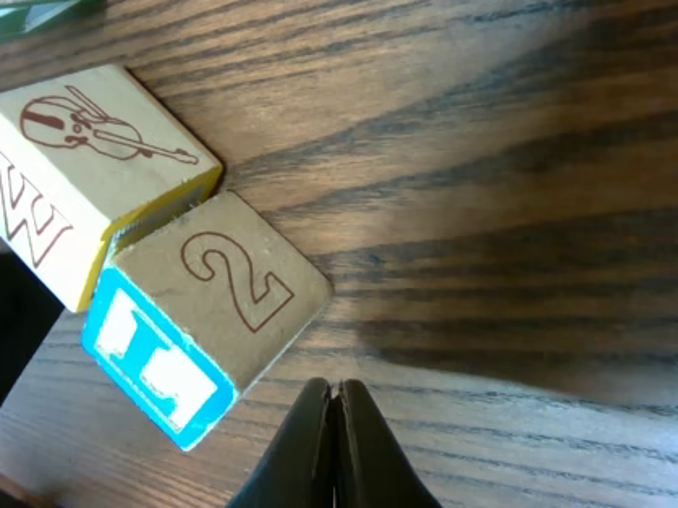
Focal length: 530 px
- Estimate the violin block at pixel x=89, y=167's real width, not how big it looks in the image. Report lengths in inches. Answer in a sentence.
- The true width of the violin block at pixel x=89, y=167 is 1.5 inches.
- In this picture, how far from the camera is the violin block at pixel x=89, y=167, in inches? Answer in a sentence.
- Relative to the camera, the violin block at pixel x=89, y=167 sits at a depth of 3.4 inches.
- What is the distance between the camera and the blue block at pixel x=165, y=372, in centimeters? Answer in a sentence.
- From the viewpoint of this photo, the blue block at pixel x=165, y=372 is 8.8 centimeters away.
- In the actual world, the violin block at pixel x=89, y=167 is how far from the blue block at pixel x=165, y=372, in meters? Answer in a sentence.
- Between the violin block at pixel x=89, y=167 and the blue block at pixel x=165, y=372, the distance is 0.037 meters.
